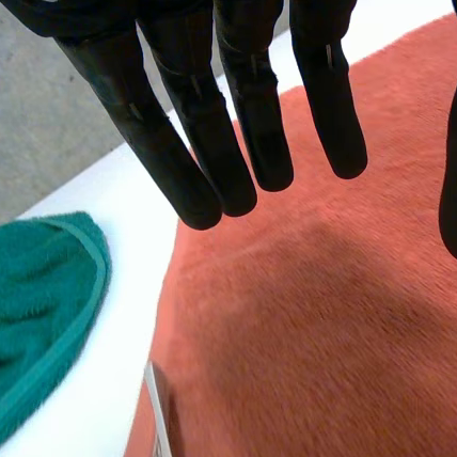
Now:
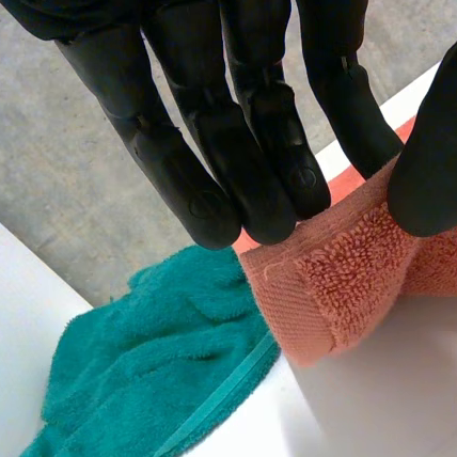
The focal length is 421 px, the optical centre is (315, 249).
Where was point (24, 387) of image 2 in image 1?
out of view
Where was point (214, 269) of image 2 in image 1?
[7, 259]
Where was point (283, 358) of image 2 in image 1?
[81, 361]
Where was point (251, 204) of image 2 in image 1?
moved
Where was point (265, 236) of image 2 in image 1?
moved
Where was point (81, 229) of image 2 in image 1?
out of view
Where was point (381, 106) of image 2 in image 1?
hidden
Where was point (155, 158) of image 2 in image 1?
on the gripper
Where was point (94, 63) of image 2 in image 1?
on the gripper
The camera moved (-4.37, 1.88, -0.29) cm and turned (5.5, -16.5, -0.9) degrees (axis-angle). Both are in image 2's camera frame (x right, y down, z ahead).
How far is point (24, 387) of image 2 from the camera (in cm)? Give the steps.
In image 1: out of view, so can't triangulate
Estimated depth ≈ 39.0 cm
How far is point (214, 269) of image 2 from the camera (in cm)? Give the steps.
In image 1: (7, 259)
Lens distortion: too large to triangulate
Estimated depth ≈ 35.3 cm
